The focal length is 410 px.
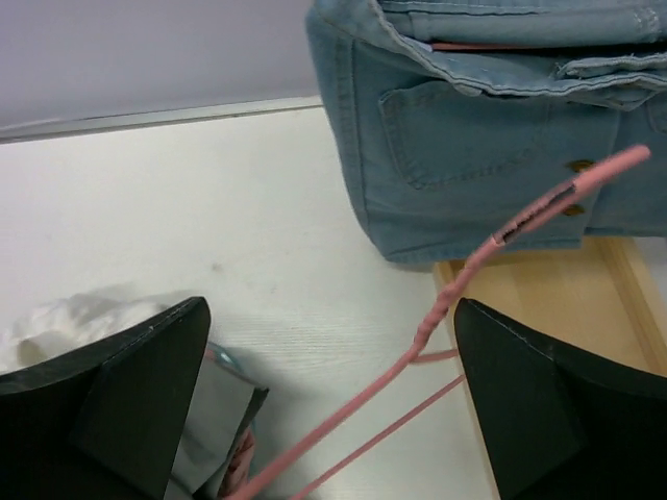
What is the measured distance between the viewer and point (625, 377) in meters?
0.073

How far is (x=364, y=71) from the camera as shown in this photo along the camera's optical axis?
10.47 inches

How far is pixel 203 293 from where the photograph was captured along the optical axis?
59.6cm

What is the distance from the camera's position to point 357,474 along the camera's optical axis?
1.642 feet

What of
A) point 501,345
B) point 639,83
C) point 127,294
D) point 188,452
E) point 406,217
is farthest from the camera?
point 127,294

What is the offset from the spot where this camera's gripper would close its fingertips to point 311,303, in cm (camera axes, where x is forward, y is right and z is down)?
(42.2, -2.5, 5.8)

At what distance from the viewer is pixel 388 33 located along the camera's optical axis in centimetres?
19.8

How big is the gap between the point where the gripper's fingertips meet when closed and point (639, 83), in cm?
19.1

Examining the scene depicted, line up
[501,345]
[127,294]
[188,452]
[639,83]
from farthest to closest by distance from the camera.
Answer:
[127,294] > [188,452] > [639,83] > [501,345]

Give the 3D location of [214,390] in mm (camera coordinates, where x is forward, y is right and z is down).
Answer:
(403, -116, 140)

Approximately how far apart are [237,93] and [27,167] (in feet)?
1.285

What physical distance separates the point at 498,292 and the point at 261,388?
12.90 inches

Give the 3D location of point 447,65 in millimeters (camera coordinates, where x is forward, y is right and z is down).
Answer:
(209, 60, -94)

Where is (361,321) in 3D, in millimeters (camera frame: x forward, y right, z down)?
(556, 40, 98)

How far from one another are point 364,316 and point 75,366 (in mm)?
488

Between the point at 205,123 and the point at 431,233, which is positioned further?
the point at 205,123

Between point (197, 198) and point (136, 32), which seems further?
point (197, 198)

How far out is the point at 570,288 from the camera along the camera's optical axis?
0.526 metres

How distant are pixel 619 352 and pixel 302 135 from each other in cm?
52.7

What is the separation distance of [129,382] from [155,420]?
19 mm

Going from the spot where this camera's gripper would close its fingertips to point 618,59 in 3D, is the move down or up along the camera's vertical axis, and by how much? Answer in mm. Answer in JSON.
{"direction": "up", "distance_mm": 109}

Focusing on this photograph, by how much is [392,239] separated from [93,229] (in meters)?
0.480

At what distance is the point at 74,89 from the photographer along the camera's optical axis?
25.76 inches

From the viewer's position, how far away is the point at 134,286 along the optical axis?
0.613 metres

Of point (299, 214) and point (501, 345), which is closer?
point (501, 345)

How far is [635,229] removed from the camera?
17.57 inches

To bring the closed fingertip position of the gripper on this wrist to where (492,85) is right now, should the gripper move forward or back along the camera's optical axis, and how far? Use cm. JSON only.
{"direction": "forward", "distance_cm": 5.4}
